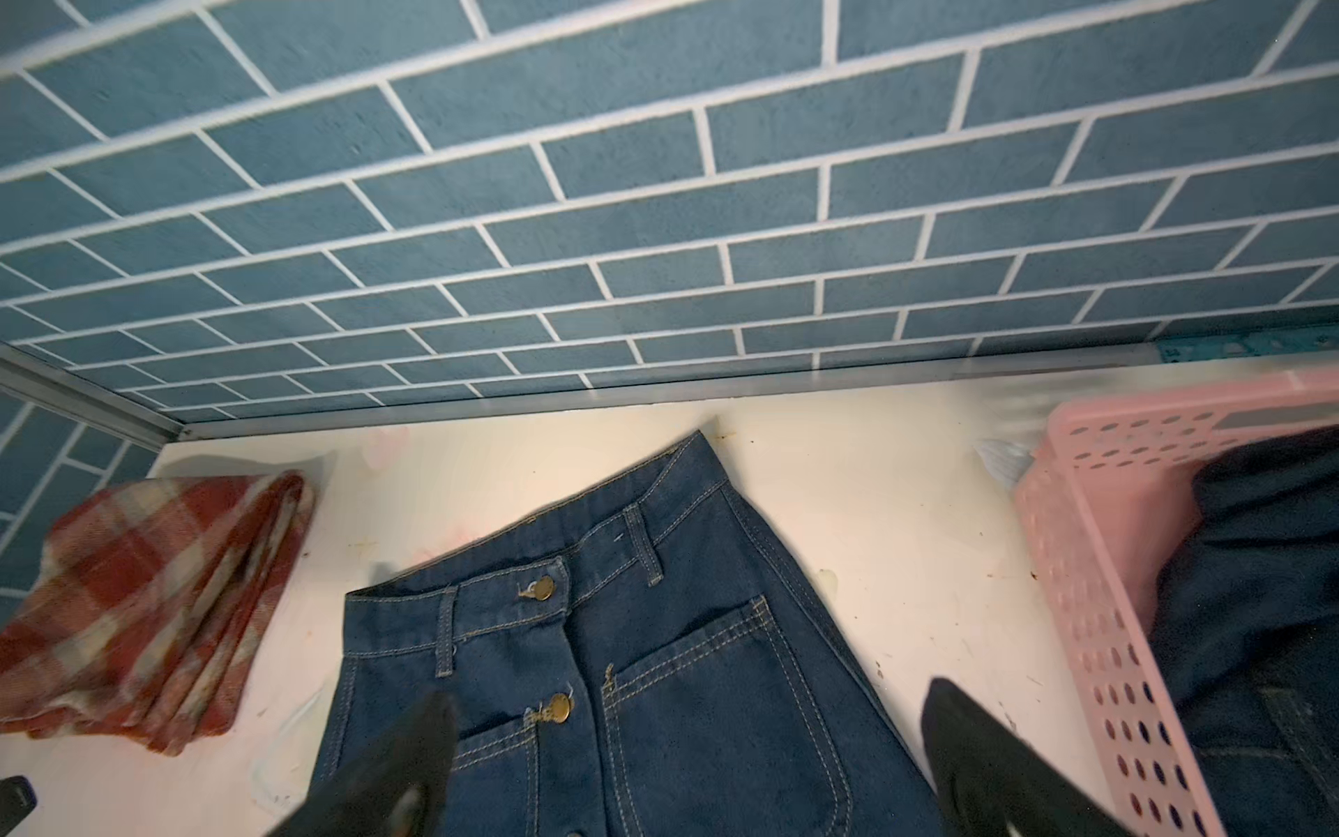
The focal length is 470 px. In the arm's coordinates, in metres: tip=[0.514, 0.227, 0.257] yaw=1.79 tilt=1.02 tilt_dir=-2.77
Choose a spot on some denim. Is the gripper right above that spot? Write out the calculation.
Denim: at (727, 727)
Where the gripper would land: (764, 724)
Offset right in the image ≈ -0.022 m
Offset up in the image ≈ -0.001 m
Image right, in the arm's axes = (cos(yaw), sin(yaw)) = (cos(1.79), sin(1.79)) = (-0.217, 0.976)
Image up, in the arm's axes = (-sin(yaw), cos(yaw)) = (-0.976, -0.217)
Move = offset right × image right + offset up × image up = -0.022 × (-0.217, 0.976) + (-0.001) × (-0.976, -0.217) = (0.006, -0.021) m
Target = tip + move = (0.514, 0.227) + (0.006, -0.021) = (0.520, 0.206) m
Distance to move = √(0.006² + (-0.021)²) = 0.022 m
Lined up (within 0.02 m)? 0.022 ≥ 0.02, so no
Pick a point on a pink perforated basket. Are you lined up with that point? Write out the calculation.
Pink perforated basket: at (1160, 440)
Where the gripper would land: (764, 724)
Offset right in the image ≈ 0.245 m
Offset up in the image ≈ 0.132 m
Image right, in the arm's axes = (cos(yaw), sin(yaw)) = (cos(1.79), sin(1.79)) = (-0.217, 0.976)
Image up, in the arm's axes = (-sin(yaw), cos(yaw)) = (-0.976, -0.217)
Move = offset right × image right + offset up × image up = 0.245 × (-0.217, 0.976) + 0.132 × (-0.976, -0.217) = (-0.182, 0.210) m
Target = tip + move = (0.514, 0.227) + (-0.182, 0.210) = (0.332, 0.437) m
Distance to move = √((-0.182)² + 0.210²) = 0.278 m
Lined up (within 0.02 m)? 0.278 ≥ 0.02, so no
